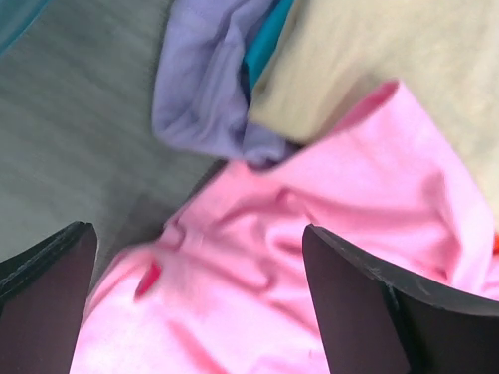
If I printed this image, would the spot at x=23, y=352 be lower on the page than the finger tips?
Yes.
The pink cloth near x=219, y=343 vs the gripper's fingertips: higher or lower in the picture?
Lower.
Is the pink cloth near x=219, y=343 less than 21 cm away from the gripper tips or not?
Yes.
